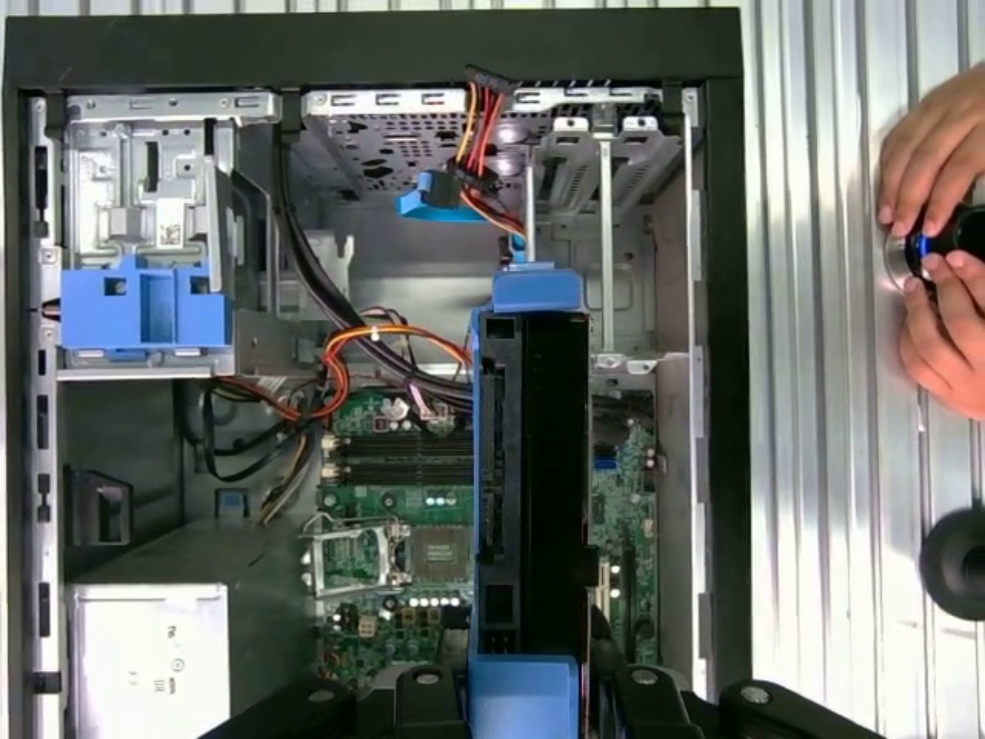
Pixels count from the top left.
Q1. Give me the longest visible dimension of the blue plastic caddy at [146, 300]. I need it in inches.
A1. Estimated 3.2 in.

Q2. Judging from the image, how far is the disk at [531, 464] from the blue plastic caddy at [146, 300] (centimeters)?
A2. It comes to 25.0 cm.

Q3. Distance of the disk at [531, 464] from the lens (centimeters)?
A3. Around 12.9 cm.

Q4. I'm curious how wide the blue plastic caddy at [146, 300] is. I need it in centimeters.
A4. Close to 4.3 cm.

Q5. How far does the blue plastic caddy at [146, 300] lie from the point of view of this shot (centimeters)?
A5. Approximately 29.6 cm.

